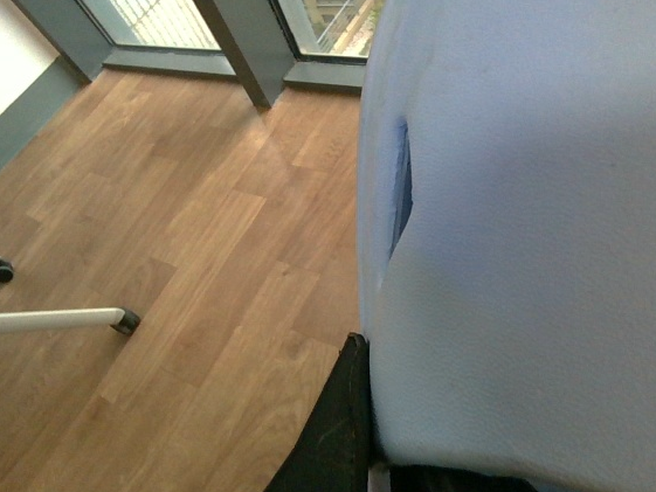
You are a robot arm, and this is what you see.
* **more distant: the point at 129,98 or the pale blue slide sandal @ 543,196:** The point at 129,98.
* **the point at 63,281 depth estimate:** 110 centimetres.
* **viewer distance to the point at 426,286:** 7 centimetres.
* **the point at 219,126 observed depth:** 124 centimetres.
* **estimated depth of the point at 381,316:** 8 centimetres.
